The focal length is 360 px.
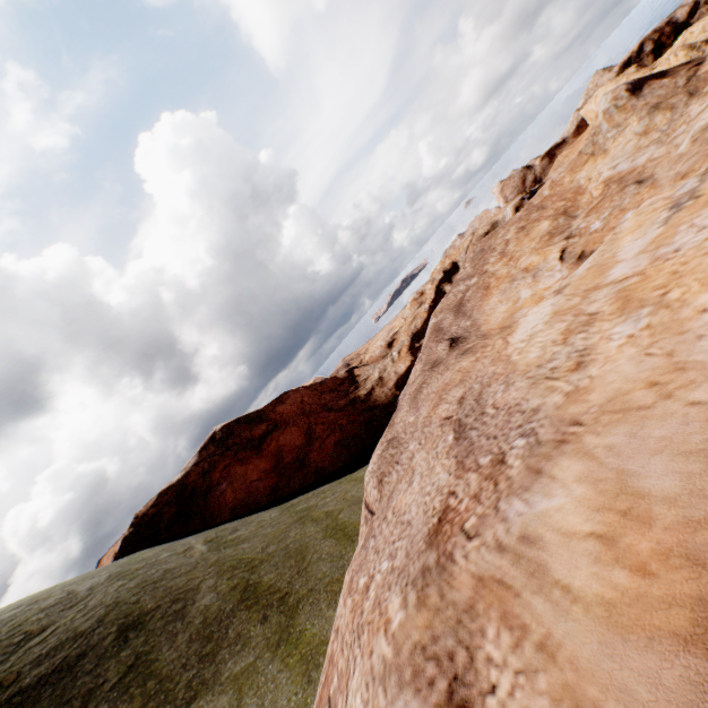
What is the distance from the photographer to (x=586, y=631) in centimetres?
355

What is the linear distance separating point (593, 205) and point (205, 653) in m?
23.6

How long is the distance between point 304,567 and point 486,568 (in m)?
8.51

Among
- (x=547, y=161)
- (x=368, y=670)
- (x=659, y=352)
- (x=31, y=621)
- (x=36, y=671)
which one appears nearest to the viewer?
(x=368, y=670)

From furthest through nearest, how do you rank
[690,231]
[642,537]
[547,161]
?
[547,161]
[690,231]
[642,537]

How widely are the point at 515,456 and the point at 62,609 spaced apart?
1794cm

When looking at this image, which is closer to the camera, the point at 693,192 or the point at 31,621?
the point at 693,192

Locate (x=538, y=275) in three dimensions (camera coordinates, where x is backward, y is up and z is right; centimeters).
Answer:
(-1626, 352, 829)

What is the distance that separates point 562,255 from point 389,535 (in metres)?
14.3

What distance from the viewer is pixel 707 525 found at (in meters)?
3.60

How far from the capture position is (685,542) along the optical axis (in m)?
3.61

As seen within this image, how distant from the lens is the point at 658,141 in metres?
17.3

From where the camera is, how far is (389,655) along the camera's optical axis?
4.63 metres

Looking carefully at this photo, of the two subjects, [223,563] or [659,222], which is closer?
[659,222]

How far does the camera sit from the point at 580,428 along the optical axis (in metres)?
5.83

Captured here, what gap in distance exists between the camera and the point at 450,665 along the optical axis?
4004 millimetres

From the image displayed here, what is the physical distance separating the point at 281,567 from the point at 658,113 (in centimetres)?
2744

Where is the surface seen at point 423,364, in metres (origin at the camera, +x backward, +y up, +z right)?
(-18.02, -0.54, 3.46)

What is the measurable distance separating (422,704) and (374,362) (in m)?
38.3

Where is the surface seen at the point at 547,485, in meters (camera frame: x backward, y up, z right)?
(-5.35, -1.95, 2.86)

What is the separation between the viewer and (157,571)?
14.8 metres

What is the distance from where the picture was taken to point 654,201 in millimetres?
9341

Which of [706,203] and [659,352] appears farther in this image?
[706,203]
